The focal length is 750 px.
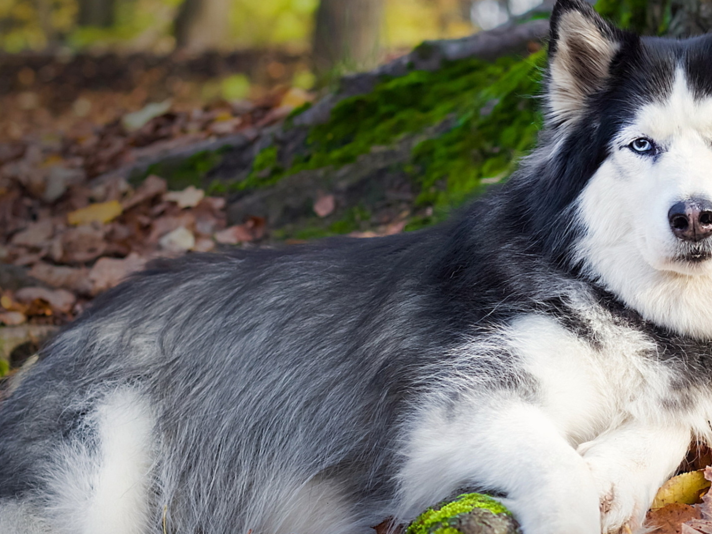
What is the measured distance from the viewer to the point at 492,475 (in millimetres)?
2488

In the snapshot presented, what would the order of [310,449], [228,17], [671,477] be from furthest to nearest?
[228,17] > [310,449] > [671,477]

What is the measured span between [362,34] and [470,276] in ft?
25.9

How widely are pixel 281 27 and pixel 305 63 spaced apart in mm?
7904

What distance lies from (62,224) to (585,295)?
491cm

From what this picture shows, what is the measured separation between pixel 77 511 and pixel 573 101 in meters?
2.71

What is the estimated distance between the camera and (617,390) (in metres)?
2.77

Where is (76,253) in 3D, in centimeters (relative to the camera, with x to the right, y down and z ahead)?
(-214, -10, 588)

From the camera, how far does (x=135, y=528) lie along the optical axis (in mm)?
3351

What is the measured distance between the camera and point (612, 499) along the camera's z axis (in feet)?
8.32

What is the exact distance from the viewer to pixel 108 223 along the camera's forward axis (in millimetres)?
6361

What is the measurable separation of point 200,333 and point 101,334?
1.66 ft

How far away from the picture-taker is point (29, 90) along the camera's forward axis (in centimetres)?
1531

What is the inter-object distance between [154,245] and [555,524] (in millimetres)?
4399

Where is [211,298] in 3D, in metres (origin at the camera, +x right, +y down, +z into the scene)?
(-0.69, 0.15, 3.65)

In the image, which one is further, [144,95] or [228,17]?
[228,17]

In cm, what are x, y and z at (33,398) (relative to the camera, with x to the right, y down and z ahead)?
(-149, 61, 356)

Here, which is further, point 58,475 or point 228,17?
point 228,17

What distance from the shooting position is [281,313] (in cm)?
350

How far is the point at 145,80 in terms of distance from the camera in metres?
15.0

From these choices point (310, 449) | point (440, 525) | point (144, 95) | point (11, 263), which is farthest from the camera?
point (144, 95)

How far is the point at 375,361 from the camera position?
3160 mm
